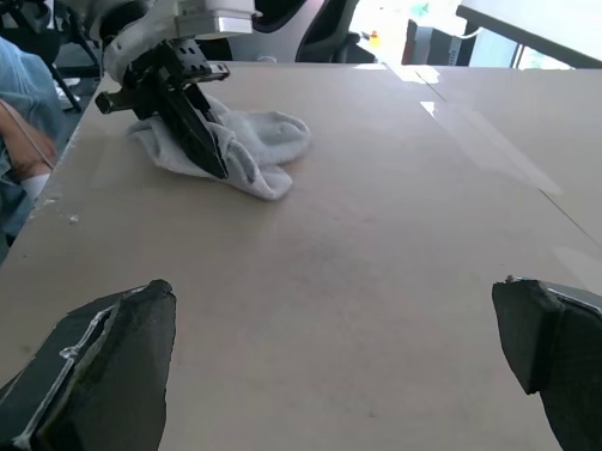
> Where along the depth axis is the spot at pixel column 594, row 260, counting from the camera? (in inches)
12.0 in.
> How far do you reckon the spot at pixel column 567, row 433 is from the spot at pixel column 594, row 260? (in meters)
0.270 m.
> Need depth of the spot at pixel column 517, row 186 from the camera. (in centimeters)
38.3 cm.
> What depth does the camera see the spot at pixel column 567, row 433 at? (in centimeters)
7.8 cm.
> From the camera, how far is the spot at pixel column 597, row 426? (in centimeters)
7.1 cm.
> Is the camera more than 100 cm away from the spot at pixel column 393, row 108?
No.
